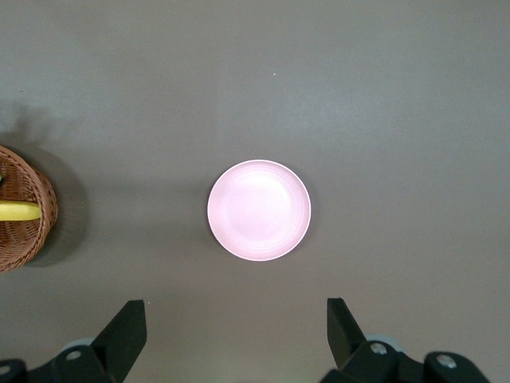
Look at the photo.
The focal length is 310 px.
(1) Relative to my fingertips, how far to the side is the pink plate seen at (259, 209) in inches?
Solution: 0.8 inches to the right, roughly.
